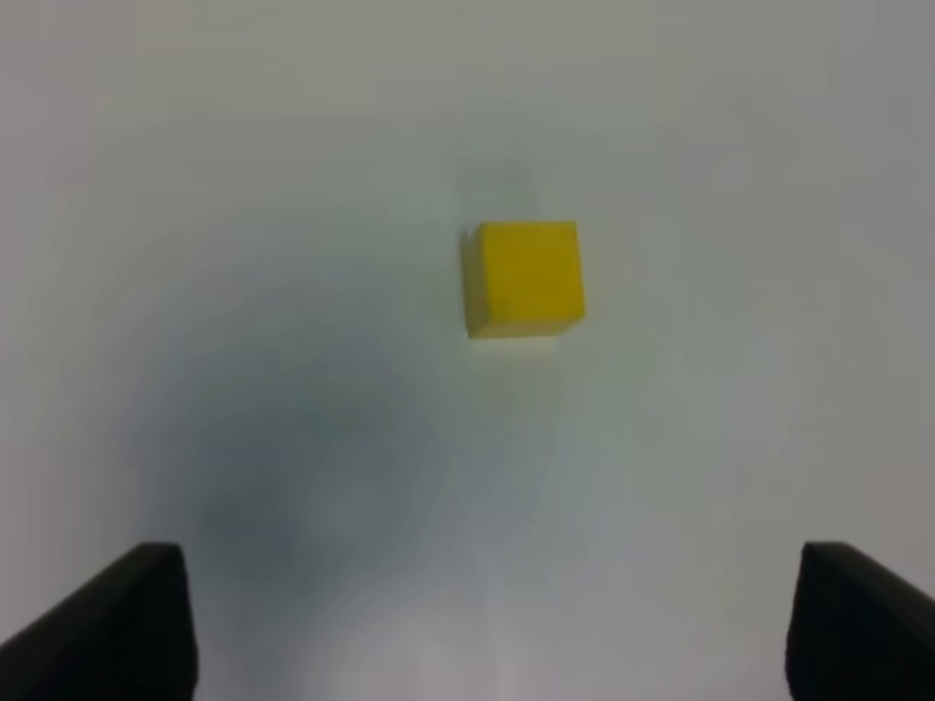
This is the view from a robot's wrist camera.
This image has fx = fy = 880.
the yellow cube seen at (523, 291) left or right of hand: right
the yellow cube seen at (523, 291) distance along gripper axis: 22 centimeters
